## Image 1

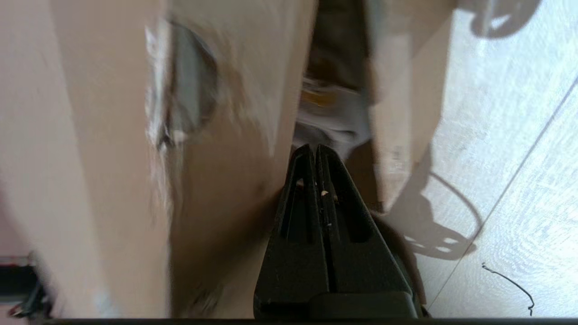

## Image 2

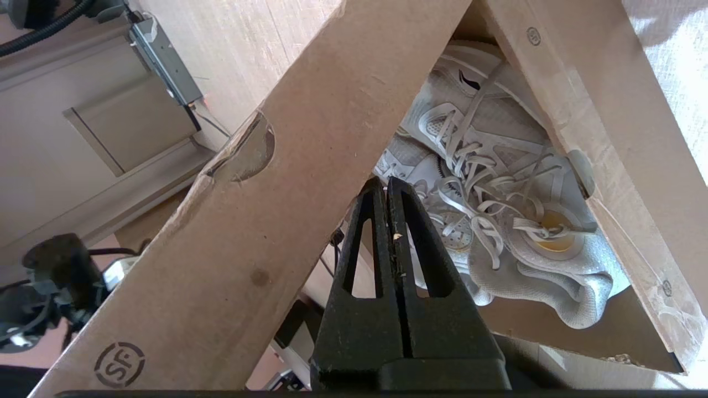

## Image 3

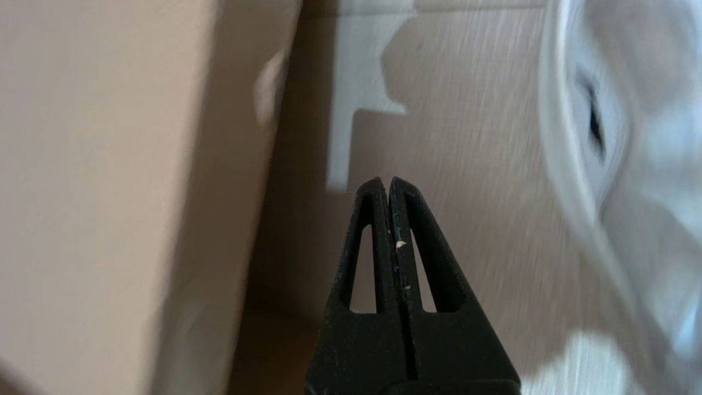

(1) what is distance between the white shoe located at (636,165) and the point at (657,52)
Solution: ~4 centimetres
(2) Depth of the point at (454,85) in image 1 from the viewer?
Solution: ~25 centimetres
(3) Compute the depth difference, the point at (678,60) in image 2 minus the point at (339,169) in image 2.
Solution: ~11 centimetres
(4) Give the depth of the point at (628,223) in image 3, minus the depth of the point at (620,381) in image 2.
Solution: -28 centimetres
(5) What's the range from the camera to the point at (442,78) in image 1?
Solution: ~25 centimetres
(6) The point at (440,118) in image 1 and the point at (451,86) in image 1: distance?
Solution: ~4 centimetres
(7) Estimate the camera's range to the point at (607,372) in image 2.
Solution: ~45 centimetres
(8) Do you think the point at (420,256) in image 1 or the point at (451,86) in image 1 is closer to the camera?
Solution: the point at (451,86) in image 1
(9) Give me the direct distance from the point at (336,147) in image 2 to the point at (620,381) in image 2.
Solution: ~54 centimetres
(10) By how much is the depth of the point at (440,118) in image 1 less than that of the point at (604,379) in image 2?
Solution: 18 centimetres
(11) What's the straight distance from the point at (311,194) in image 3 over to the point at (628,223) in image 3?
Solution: ~16 centimetres
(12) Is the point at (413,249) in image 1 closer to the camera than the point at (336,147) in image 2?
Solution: no
